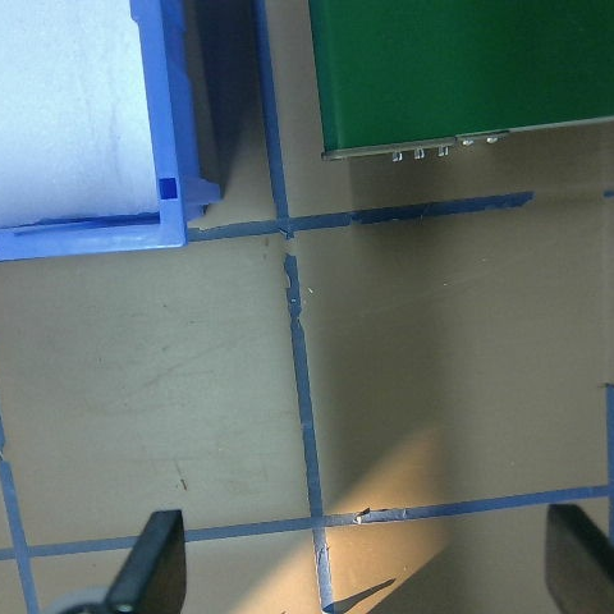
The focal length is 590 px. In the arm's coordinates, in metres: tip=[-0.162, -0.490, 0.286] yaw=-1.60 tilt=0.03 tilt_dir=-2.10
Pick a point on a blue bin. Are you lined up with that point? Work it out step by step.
Blue bin: pixel (31, 243)
Where the gripper would land: (324, 335)
Offset right in the image ~ -0.149 m
Offset up in the image ~ 0.076 m
Image right, in the arm's axes = (cos(yaw), sin(yaw)) = (cos(-1.60), sin(-1.60)) = (-0.029, -1.000)
Image up, in the arm's axes = (-sin(yaw), cos(yaw)) = (1.000, -0.029)
Move = offset right * image right + offset up * image up = -0.149 * (-0.029, -1.000) + 0.076 * (1.000, -0.029) = (0.080, 0.147) m
Goal = tip + move = (-0.162, -0.490) + (0.080, 0.147) = (-0.082, -0.343) m
Distance to move = sqrt(0.080**2 + 0.147**2) = 0.167 m
Lined up (within 0.02 m)? 0.167 >= 0.02, so no
